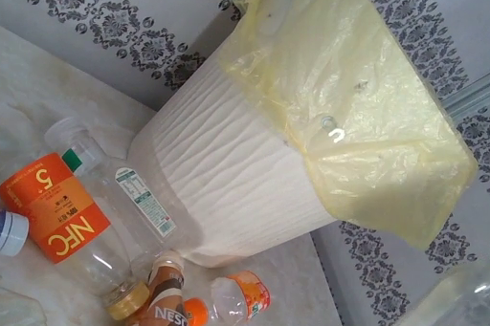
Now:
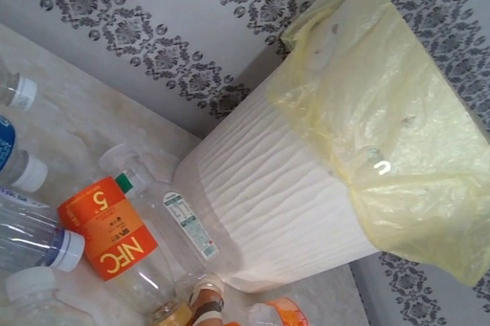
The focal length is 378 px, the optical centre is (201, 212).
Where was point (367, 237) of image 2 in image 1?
[324, 207]
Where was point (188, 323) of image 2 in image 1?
[145, 302]
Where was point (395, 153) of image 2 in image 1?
[349, 120]
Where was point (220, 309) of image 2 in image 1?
[180, 286]
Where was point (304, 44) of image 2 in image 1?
[257, 7]
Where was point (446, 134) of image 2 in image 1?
[398, 99]
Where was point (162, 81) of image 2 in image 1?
[112, 50]
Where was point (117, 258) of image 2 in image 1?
[65, 239]
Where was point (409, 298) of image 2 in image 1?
[367, 264]
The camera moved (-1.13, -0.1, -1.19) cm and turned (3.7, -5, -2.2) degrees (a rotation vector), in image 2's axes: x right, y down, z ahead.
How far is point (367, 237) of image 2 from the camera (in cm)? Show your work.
In image 1: (324, 207)
Lens distortion: small
With the camera's turn undone = (324, 207) rotated by (-3.7, 5, 2.2) degrees = (362, 237)
Disparity in x = 362 - 367 = -5 px, too small to triangulate
Estimated depth ≈ 33.3 cm
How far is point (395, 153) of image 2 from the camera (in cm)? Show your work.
In image 1: (349, 120)
Lens distortion: small
With the camera's turn undone = (349, 120) rotated by (-3.7, 5, 2.2) degrees = (389, 149)
Disparity in x = 389 - 395 = -6 px, too small to triangulate
Estimated depth ≈ 28.4 cm
